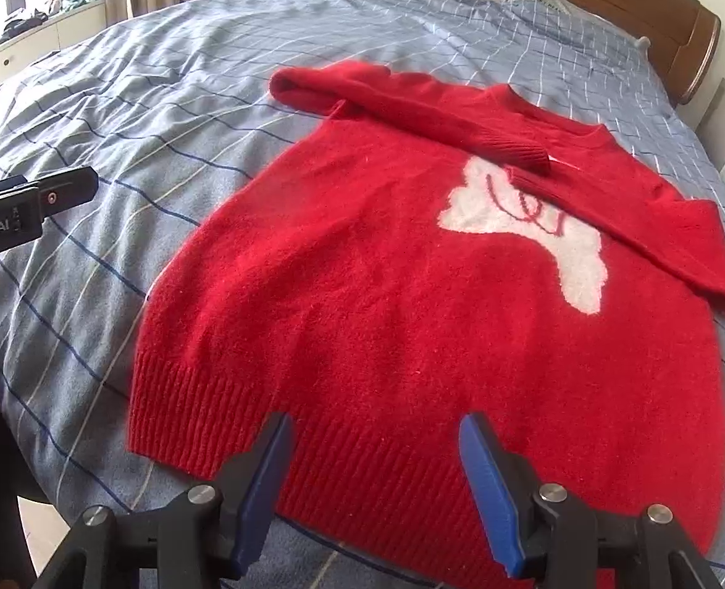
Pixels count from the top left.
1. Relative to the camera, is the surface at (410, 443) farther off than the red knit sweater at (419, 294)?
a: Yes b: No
b
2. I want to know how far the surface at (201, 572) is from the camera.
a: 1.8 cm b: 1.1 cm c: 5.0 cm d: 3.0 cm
c
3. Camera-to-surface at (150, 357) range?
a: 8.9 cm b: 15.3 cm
b
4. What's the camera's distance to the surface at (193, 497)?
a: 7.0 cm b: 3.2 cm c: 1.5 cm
a
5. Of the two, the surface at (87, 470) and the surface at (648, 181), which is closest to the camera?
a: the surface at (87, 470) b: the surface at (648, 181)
a
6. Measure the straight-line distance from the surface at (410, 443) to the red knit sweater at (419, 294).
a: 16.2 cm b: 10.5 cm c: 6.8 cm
c
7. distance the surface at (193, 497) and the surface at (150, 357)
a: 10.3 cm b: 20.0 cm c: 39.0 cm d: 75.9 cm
a
